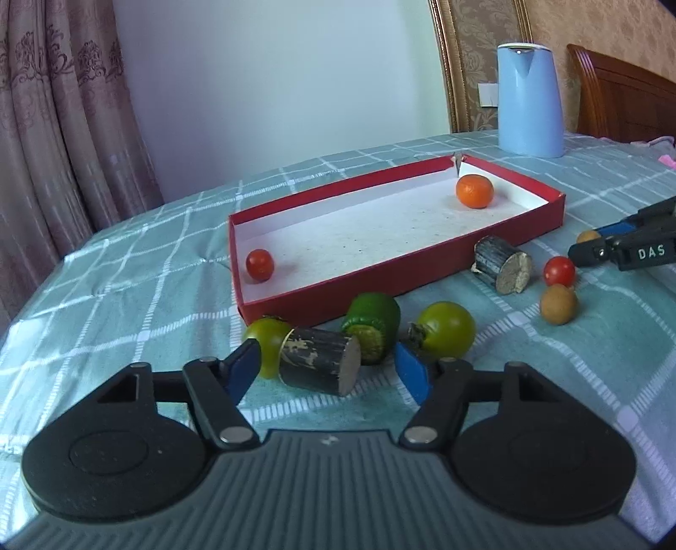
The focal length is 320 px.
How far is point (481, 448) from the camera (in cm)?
5.2
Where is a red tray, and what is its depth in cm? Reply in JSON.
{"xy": [423, 270], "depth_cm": 21.5}
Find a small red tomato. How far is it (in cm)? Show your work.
Position in the image: (259, 264)
Edges: (253, 250), (266, 281)
Apparent size = √((266 - 253)² + (281 - 250)²) = 34 px
Actual size ≈ 2.8 cm
Depth = focal length × actual size / apparent size = 320 × 2.8 / 34 = 26.4 cm
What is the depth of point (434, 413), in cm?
6.8
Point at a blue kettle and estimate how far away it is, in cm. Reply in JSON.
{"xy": [530, 99], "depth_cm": 44.0}
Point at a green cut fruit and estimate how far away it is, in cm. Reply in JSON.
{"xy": [374, 321], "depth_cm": 16.5}
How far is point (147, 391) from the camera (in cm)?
7.2
